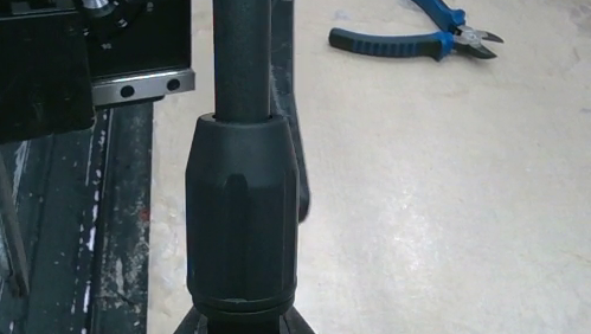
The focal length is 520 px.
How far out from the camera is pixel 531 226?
391mm

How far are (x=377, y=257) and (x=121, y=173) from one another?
206 millimetres

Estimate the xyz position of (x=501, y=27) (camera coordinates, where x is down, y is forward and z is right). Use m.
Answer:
(-0.133, 0.518, 0.197)

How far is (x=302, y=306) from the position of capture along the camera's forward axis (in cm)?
34.4

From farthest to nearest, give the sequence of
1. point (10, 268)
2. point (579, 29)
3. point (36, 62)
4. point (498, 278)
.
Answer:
1. point (579, 29)
2. point (498, 278)
3. point (36, 62)
4. point (10, 268)

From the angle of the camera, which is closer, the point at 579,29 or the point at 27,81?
the point at 27,81

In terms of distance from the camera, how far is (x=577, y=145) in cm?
43.9

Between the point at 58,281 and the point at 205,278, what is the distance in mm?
279

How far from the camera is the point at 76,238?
35.8 centimetres

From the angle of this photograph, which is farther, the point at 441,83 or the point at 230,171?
the point at 441,83

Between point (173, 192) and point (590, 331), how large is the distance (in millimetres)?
304

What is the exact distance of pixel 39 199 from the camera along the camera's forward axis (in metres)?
0.371

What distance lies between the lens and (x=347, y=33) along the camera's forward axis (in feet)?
1.573

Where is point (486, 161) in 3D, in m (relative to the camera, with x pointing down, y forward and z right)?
(-0.004, 0.423, 0.151)

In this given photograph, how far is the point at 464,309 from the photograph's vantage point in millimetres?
350

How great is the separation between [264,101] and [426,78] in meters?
0.395

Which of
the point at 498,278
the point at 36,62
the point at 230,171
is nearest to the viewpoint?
the point at 230,171

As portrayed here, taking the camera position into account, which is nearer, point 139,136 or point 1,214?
point 1,214

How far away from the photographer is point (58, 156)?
1.301 feet

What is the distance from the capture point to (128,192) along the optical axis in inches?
15.29

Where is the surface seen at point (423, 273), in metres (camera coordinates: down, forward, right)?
(0.074, 0.364, 0.088)

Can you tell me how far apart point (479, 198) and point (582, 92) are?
16.0cm

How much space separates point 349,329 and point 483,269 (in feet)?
0.350
